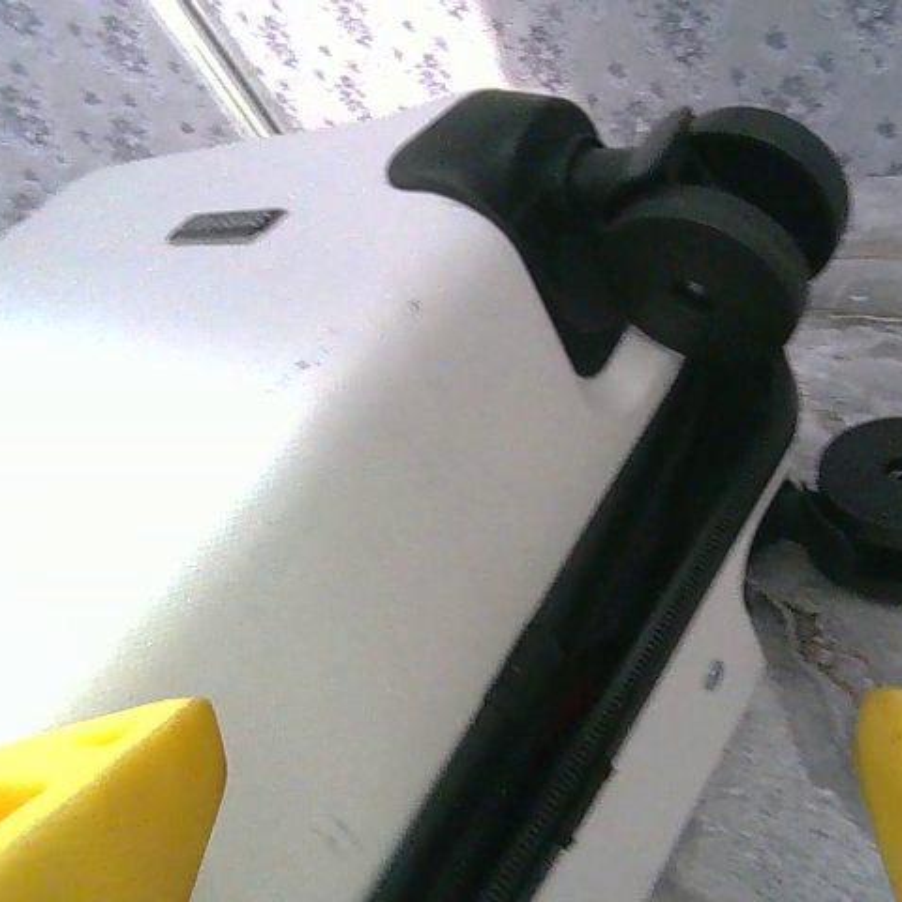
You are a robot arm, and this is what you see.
Moving the black caster wheel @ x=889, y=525 the least distance sideways to touch a side border, which border, left or right, would it touch?
right
Judged from the camera's view, is the sentence 'the black caster wheel is not on the gripper's right' true or false?
false
